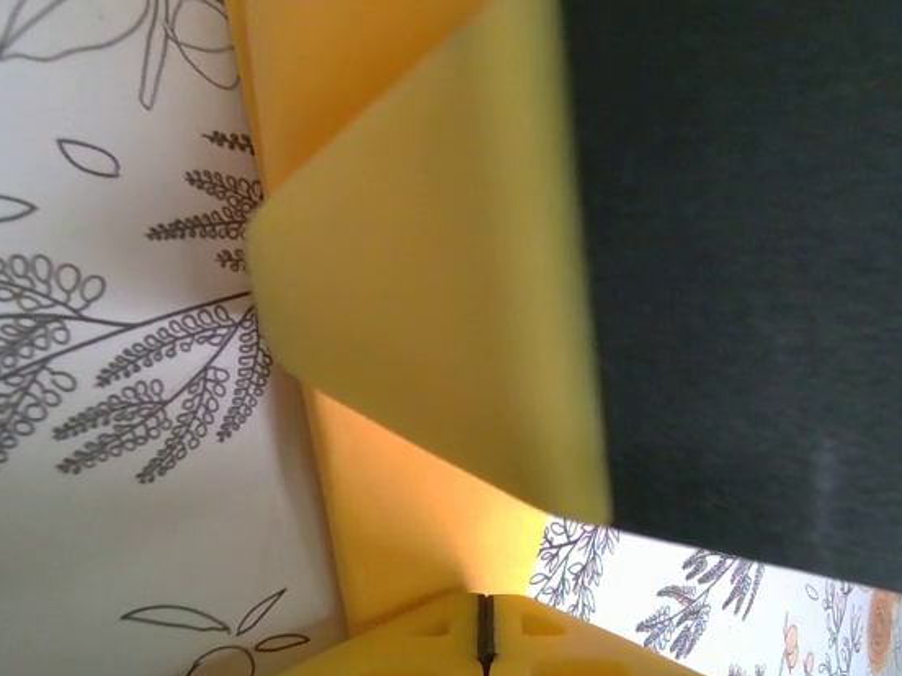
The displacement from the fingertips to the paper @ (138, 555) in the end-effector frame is 4 cm left, 3 cm up and 2 cm back.
